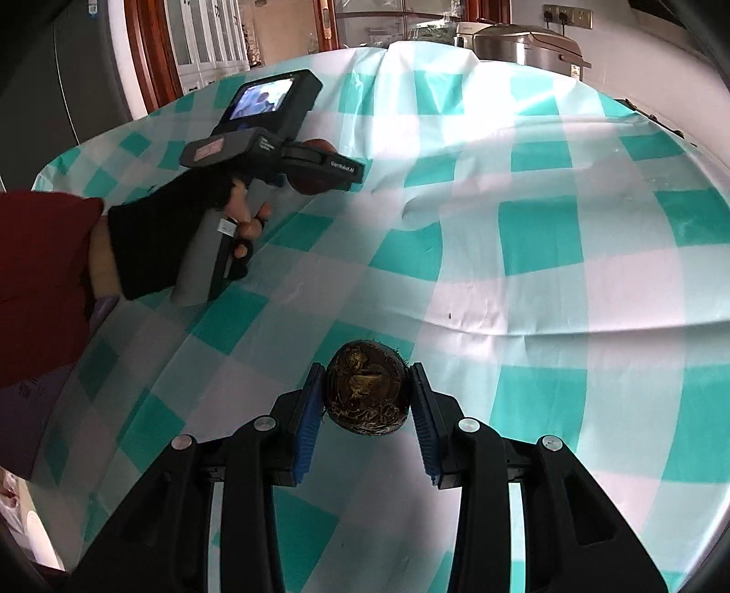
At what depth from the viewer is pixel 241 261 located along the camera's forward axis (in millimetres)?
208

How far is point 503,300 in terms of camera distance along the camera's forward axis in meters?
0.17

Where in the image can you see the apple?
(315, 182)

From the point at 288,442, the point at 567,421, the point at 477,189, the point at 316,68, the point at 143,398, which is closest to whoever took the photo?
the point at 288,442

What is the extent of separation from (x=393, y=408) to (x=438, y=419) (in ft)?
0.08

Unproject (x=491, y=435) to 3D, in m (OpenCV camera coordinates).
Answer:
(0.033, 0.035, 0.063)

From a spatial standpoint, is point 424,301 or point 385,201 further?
point 385,201

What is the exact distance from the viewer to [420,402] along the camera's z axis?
8.4 cm

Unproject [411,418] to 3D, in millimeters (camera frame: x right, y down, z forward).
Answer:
(24, 64, 146)

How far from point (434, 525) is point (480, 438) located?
8.9 centimetres

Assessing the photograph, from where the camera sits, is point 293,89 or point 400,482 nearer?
point 400,482

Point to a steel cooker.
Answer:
(524, 44)

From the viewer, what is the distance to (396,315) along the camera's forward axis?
0.634 feet

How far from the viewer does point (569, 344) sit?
13.0 centimetres

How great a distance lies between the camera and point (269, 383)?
0.540 ft

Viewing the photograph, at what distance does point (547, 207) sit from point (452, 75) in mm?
204

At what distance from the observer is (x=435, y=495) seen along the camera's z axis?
0.12m

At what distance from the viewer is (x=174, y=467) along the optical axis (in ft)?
0.16

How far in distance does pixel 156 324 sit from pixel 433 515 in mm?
257

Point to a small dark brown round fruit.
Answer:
[366,393]
